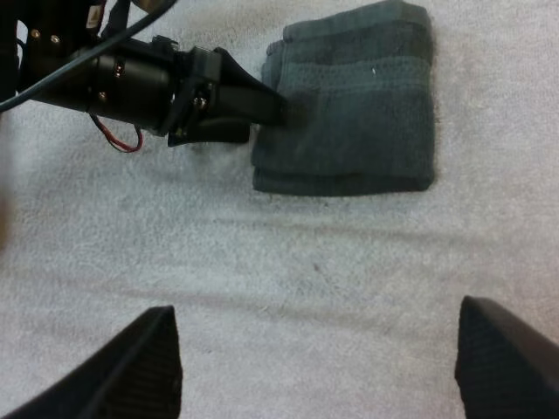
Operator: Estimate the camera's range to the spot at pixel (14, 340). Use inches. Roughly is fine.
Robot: 20 in.
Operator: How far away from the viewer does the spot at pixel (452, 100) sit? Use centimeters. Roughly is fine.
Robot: About 43 cm from the camera.
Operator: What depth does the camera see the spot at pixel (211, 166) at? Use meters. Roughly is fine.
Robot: 0.49 m or so.
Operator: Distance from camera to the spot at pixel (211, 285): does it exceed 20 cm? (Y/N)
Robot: Y
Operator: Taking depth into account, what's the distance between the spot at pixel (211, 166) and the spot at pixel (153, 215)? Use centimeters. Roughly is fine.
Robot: I get 7 cm.
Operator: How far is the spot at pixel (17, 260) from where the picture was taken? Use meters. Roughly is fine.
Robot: The depth is 0.53 m.
